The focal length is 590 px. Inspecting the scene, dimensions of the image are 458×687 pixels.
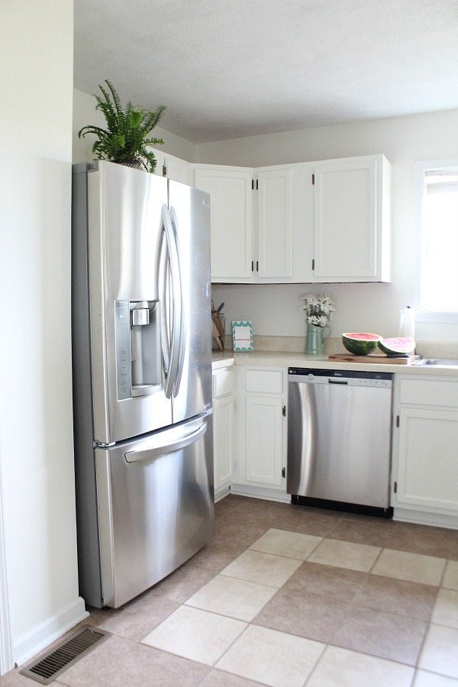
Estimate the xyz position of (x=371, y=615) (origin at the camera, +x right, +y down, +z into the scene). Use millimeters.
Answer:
(570, 1090, 2361)

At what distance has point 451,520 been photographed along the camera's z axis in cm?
325

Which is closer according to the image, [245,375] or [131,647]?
[131,647]

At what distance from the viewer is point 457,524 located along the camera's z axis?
324cm

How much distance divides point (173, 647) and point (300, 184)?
280 cm

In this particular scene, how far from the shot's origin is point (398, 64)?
2996mm

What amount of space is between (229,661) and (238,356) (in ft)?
6.55

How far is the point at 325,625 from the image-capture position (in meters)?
2.29

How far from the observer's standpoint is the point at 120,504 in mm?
2311

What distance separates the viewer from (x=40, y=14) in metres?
2.07

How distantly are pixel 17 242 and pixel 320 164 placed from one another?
231 centimetres

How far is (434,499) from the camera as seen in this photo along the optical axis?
3.23 meters

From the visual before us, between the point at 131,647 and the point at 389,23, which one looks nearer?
the point at 131,647

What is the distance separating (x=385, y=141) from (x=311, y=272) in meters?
1.01

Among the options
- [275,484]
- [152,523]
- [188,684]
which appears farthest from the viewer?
[275,484]

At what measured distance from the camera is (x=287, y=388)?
3.58 metres

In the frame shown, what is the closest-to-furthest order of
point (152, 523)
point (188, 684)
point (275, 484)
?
1. point (188, 684)
2. point (152, 523)
3. point (275, 484)

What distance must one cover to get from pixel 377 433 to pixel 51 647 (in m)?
2.00

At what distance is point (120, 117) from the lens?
8.32 feet

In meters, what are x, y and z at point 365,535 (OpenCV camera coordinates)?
(0.73, 1.03, 3.17)

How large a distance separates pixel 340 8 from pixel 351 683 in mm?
2541

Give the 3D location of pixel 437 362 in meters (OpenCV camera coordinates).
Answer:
(1.30, 0.12, 3.69)

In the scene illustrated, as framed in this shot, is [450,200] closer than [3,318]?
No
